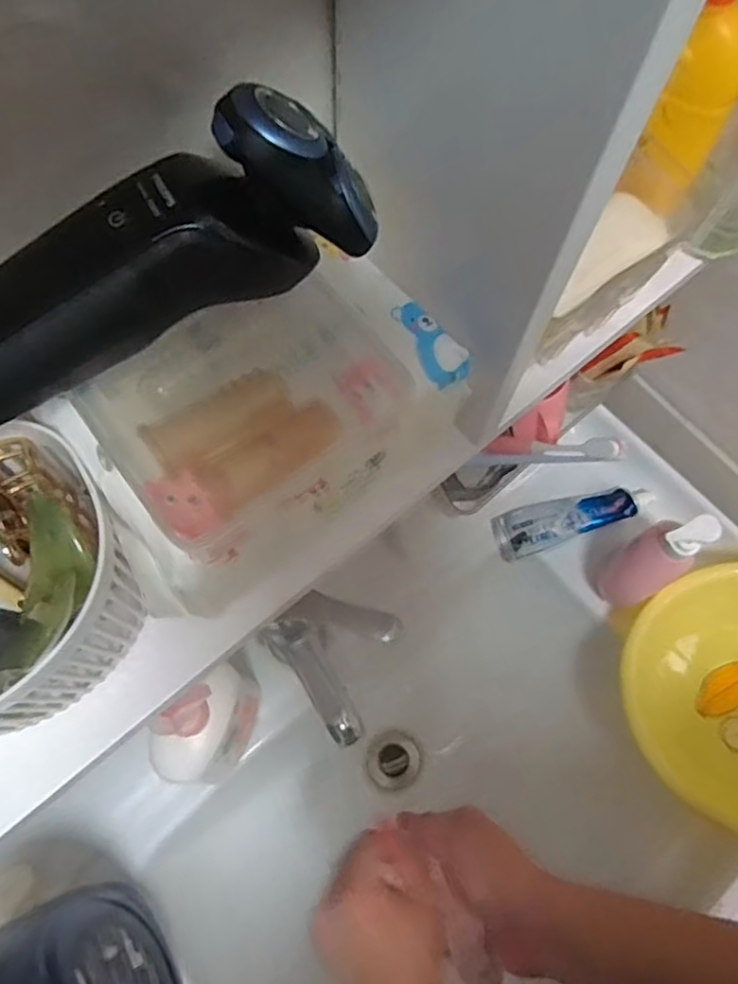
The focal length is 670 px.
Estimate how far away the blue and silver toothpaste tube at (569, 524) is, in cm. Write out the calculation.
Opposite edges: (495, 541), (651, 495)
True size ≈ 17.1 cm
Size in pixels = √((651 - 495)² + (541 - 495)²) = 163 px
Depth = focal length · true size / size in pixels = 670 · 17.1 / 163 = 70.3 cm
